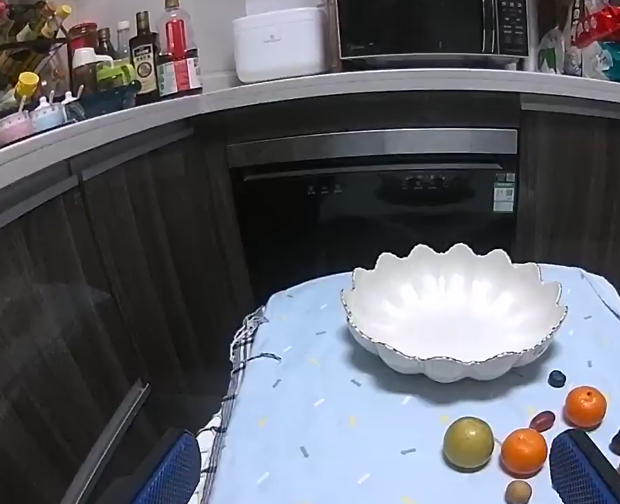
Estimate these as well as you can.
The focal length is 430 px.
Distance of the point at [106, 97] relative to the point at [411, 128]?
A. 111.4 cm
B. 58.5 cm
B
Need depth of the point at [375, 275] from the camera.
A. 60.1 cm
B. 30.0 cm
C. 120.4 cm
A
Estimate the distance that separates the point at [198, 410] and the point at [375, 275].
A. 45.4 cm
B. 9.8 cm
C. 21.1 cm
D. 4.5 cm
A
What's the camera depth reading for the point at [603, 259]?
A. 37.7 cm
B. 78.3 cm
B
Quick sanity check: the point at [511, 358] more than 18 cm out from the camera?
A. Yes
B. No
A
